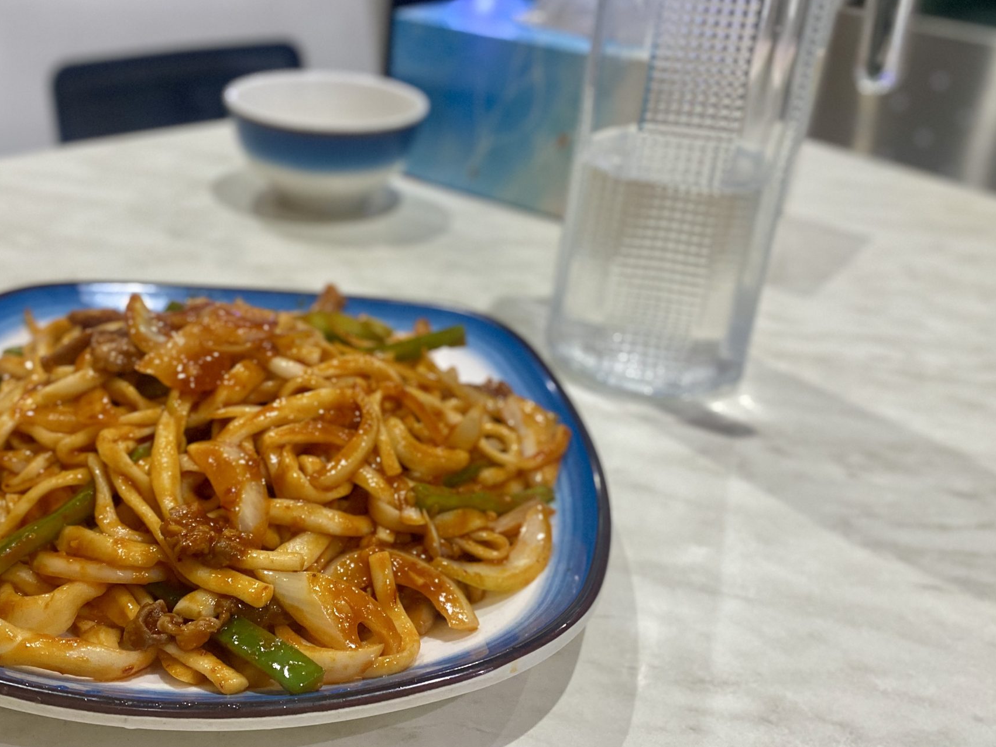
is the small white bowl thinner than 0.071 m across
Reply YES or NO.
NO.

